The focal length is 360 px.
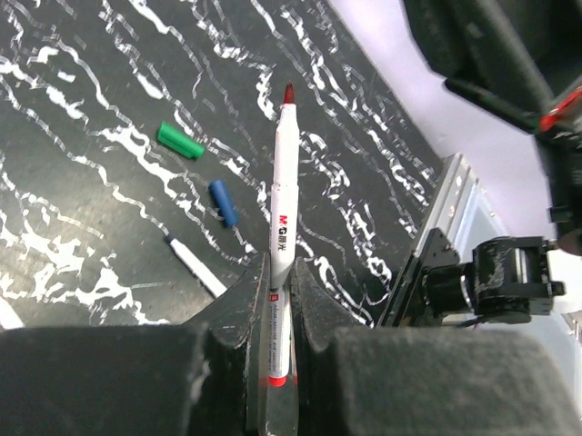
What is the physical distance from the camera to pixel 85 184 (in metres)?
0.26

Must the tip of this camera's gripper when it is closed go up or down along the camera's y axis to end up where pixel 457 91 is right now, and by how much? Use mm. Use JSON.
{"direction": "up", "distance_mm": 74}

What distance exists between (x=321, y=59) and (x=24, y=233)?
1.294 feet

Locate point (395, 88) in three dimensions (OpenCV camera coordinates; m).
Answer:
(0.179, -0.213, 0.574)

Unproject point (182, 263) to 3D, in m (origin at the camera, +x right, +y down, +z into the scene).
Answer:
(-0.082, 0.035, 0.288)

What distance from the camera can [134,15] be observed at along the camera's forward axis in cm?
32.0

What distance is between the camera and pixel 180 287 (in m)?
0.28

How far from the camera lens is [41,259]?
232mm

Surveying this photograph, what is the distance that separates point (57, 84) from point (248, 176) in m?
0.17

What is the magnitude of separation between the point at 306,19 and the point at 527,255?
393mm

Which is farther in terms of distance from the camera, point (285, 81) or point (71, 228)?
point (285, 81)

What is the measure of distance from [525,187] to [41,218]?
2.289 feet

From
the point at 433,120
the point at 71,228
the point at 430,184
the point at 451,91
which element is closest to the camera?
the point at 451,91

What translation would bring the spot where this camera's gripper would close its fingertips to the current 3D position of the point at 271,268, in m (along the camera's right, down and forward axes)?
(-0.003, 0.000, -0.008)

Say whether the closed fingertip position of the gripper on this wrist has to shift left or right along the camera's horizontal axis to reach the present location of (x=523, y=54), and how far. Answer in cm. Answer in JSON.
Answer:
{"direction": "right", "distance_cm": 7.1}

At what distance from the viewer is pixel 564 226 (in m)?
0.23

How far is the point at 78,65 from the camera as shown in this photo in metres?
0.28

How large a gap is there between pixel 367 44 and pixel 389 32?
0.123 ft

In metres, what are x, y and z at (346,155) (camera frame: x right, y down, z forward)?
(0.077, -0.081, 0.448)

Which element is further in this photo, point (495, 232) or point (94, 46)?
point (495, 232)

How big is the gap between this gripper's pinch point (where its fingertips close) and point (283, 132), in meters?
0.06

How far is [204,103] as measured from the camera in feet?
1.12

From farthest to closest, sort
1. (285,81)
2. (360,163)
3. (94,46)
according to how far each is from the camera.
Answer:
1. (360,163)
2. (285,81)
3. (94,46)

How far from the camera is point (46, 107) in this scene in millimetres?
257

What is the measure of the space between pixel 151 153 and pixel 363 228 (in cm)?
25.5

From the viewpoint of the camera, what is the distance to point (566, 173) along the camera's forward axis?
195 millimetres

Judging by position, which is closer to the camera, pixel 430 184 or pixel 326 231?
pixel 326 231
